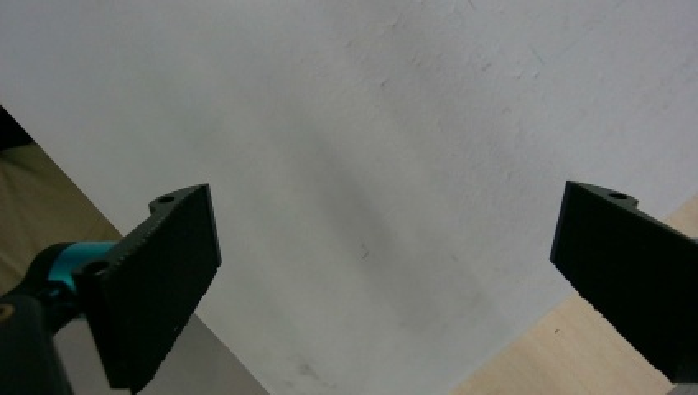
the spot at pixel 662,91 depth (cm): 21.2
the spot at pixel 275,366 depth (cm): 21.4
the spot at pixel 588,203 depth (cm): 8.4
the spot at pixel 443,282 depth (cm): 21.5
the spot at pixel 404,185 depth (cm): 20.8
